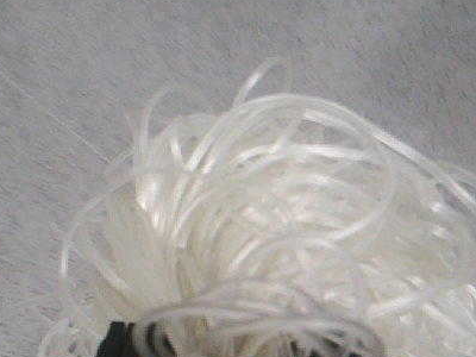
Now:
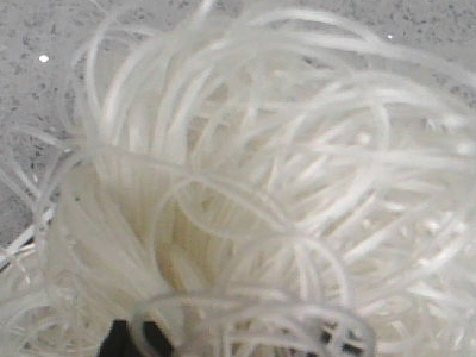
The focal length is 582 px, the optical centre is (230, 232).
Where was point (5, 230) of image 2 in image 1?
hidden
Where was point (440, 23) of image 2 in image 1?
hidden
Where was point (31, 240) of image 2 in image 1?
hidden
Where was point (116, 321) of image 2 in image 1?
on the gripper
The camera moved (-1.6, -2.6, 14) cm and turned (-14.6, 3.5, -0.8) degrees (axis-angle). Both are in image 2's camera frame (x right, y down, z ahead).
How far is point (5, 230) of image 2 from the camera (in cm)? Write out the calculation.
Match in image 1: hidden, so can't triangulate
Depth by eye ≈ 20.6 cm
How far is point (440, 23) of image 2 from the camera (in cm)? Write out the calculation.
Match in image 1: hidden, so can't triangulate
Depth by eye ≈ 25.5 cm
